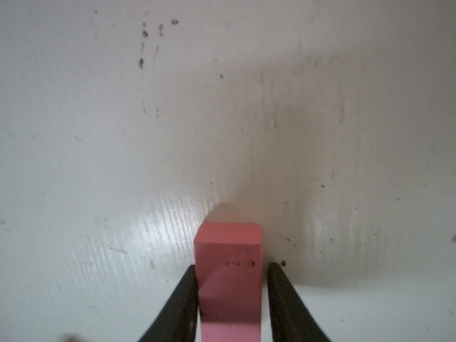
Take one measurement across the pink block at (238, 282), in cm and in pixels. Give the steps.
Actual size: about 2.7 cm
Opposite edges: (197, 282), (261, 282)
Apparent size = 261 - 197 = 64 px
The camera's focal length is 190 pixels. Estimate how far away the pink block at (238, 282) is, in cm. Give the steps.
Depth = focal length * actual size / apparent size = 190 * 2.7 / 64 = 8.0 cm
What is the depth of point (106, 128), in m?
0.093
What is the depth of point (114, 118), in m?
0.091
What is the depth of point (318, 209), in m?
0.095
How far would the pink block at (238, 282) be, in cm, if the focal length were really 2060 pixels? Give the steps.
Depth = focal length * actual size / apparent size = 2060 * 2.7 / 64 = 86.9 cm
